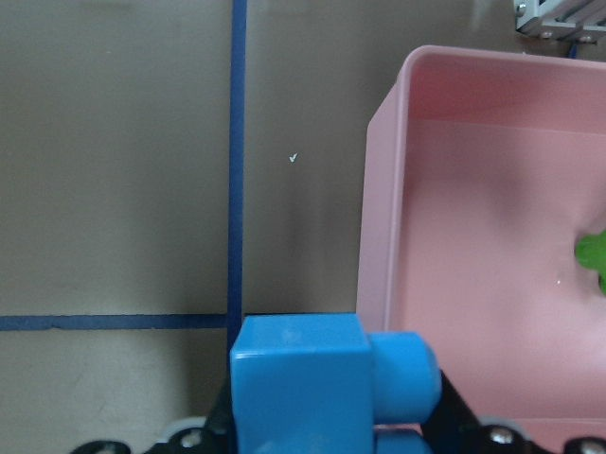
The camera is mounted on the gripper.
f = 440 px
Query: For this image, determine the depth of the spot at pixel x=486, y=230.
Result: 13.0 inches, roughly.
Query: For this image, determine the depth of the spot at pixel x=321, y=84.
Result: 12.5 inches, roughly.
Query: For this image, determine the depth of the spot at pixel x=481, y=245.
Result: 13.0 inches, roughly.
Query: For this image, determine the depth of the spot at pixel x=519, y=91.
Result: 10.4 inches, roughly.
